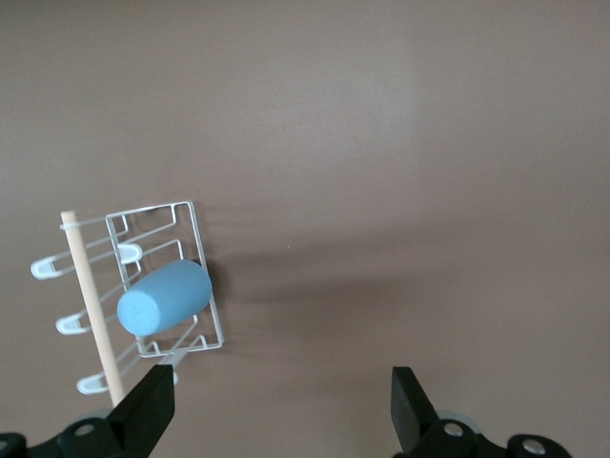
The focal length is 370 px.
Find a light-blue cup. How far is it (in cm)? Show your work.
Position in the image: (172, 293)
Edge pixels: (150, 273), (177, 323)
Apparent size = √((177 - 150)² + (323 - 273)²) = 57 px
Real size ≈ 6.9 cm
Distance = focal length · real size / apparent size = 370 · 6.9 / 57 = 44.8 cm
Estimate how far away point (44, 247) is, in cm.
56.5
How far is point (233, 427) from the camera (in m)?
0.598
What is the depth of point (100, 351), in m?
0.393
